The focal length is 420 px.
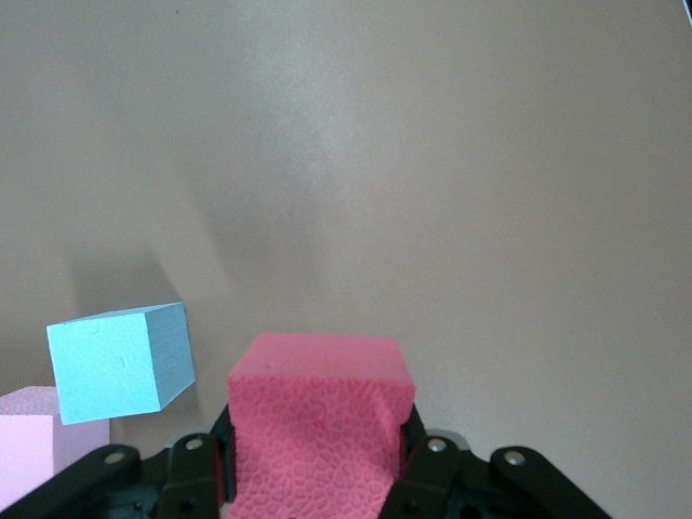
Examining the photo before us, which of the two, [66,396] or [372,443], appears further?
[66,396]

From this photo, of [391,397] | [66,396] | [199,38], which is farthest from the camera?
[199,38]

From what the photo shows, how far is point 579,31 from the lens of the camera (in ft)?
0.990

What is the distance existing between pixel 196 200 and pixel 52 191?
0.342ft

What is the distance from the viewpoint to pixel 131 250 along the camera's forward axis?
0.994ft

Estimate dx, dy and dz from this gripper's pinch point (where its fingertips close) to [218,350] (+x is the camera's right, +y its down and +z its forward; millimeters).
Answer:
(-85, 2, 143)

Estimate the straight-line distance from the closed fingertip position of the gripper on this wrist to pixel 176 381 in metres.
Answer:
0.155

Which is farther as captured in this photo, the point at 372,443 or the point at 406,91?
the point at 406,91

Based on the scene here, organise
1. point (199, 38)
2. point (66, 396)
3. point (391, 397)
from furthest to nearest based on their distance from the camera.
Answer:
point (199, 38) > point (66, 396) > point (391, 397)

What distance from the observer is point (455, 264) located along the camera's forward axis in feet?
1.007

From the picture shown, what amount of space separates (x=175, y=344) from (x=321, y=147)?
0.171 metres

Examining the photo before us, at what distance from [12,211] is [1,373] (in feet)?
0.391

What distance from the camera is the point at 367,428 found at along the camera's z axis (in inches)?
4.98

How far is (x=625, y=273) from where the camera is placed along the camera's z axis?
1.014 ft

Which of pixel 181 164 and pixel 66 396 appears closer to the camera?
pixel 66 396

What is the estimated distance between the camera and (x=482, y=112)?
0.994 feet

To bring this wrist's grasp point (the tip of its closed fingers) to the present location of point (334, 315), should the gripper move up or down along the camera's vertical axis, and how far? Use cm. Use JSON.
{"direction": "up", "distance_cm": 2.5}

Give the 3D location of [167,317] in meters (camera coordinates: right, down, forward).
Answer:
(-0.120, 0.035, 0.276)

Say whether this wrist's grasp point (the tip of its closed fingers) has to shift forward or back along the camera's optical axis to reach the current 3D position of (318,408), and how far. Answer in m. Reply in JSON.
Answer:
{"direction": "back", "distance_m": 0.040}

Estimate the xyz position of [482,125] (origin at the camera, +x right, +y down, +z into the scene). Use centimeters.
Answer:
(9.7, -10.0, 30.3)

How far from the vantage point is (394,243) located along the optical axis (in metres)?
0.306

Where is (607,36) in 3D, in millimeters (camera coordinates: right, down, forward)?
(188, -166, 302)

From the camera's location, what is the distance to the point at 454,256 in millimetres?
307

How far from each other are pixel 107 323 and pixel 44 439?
8.0cm

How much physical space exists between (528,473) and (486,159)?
24.6cm

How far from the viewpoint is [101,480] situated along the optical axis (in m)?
0.099

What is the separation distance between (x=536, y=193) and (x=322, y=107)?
0.168 meters
